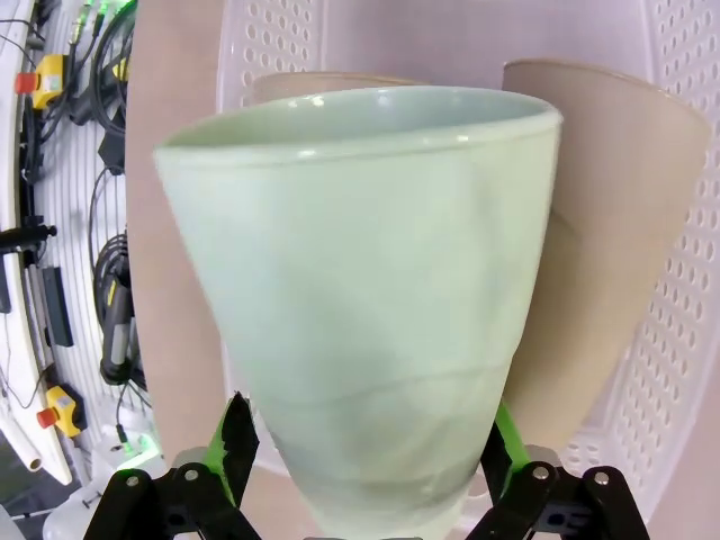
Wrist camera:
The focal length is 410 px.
How much more remote from the camera is point (107, 170) than point (689, 485)? Measure in centimetres. Number only.
Answer: 32.0
Is point (599, 432) nearer the camera than point (92, 42), or is it the reverse?
Answer: point (599, 432)
Give the depth of point (582, 198) relative to the camera. Measure in centimetres. Number only.
Answer: 10.9
